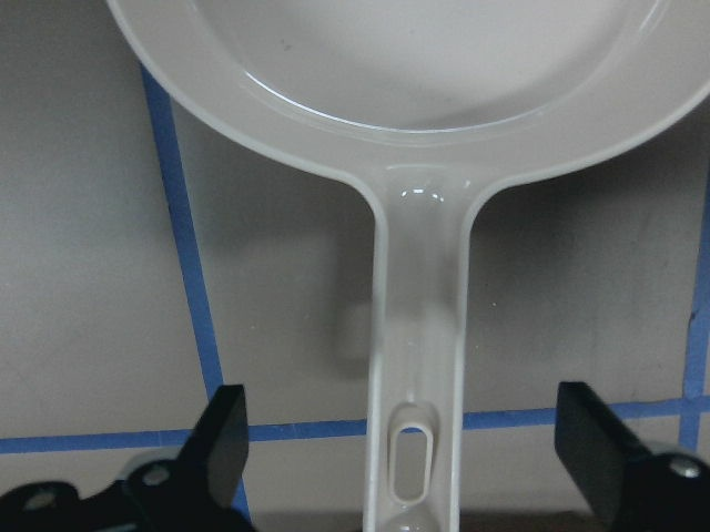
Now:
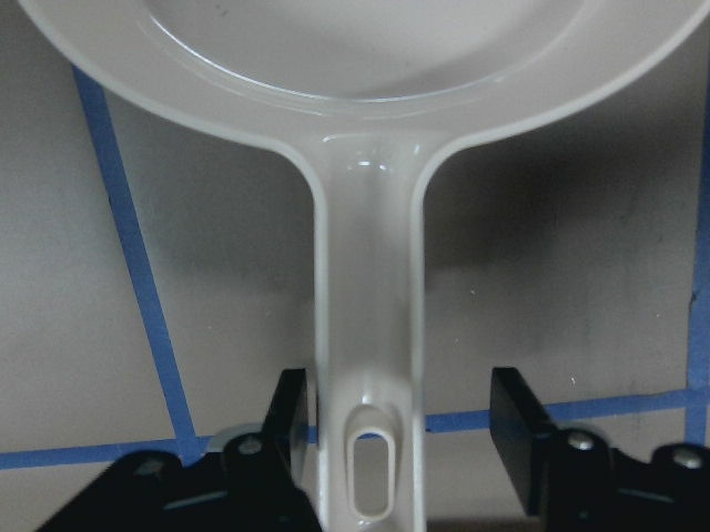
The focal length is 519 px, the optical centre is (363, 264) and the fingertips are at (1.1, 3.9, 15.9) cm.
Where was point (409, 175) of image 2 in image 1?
[460, 205]
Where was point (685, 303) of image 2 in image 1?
[684, 321]
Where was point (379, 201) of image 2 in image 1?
[432, 226]
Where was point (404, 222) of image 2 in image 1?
[454, 247]
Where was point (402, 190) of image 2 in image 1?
[452, 218]
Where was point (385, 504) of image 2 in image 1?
[420, 491]
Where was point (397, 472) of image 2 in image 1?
[433, 463]
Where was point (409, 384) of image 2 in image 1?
[451, 387]
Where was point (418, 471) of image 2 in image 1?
[456, 465]
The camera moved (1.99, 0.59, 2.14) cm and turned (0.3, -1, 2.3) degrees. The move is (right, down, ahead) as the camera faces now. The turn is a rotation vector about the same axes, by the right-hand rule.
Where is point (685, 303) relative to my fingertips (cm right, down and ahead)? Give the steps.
In image 1: (684, 321)
Lens distortion: small
Corrected for the turn = (684, 321) rotated by (-0.3, 1, -2.3) degrees = (699, 311)
Parallax in x = 699 − 685 = 14 px
Pixels from centre = 699 − 363 = 336 px
Depth = (focal length × move right − pixels from centre × move ahead) / parallax = (519 × 1.99 − 336 × 2.14) / 14 = (1032.81 − 719.04) / 14 = 313.77 / 14 = 22.4 cm
Right of the camera = (x − centre x) × depth / focal length = (685 − 363) × 22.4 / 519 = 13.9 cm
Down from the camera = (y − centre y) × depth / focal length = (303 − 264) × 22.4 / 519 = 1.7 cm
Offset = (right, down, depth) − fingertips = (13.9, 1.7, 22.4) − (1.1, 3.9, 15.9) = (12.8, -2.2, 6.5) cm
If I closed now, would that point be between the fingertips? no
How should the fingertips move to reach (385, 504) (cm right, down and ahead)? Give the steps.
In image 1: (420, 491)
Lens distortion: small
Corrected for the turn = (420, 491) rotated by (-0.3, 1, -2.3) degrees = (438, 492)
Parallax in x = 438 − 385 = 53 px
Pixels from centre = 438 − 363 = 75 px
Depth = (focal length × move right − pixels from centre × move ahead) / parallax = (519 × 1.99 − 75 × 2.14) / 53 = (1032.81 − 160.5) / 53 = 872.31 / 53 = 16.5 cm
Right of the camera = (x − centre x) × depth / focal length = (385 − 363) × 16.5 / 519 = 0.7 cm
Down from the camera = (y − centre y) × depth / focal length = (504 − 264) × 16.5 / 519 = 7.6 cm
Offset = (right, down, depth) − fingertips = (0.7, 7.6, 16.5) − (1.1, 3.9, 15.9) = (-0.4, 3.7, 0.6) cm
If I closed now, would that point be between the fingertips? no
